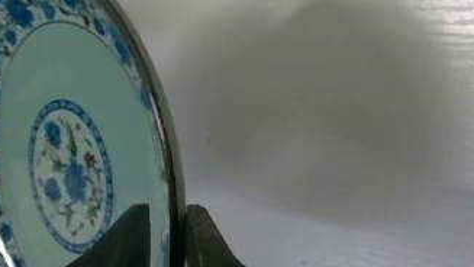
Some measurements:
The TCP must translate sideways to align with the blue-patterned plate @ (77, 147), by 3 cm left.
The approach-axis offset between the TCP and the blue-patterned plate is 4 cm.
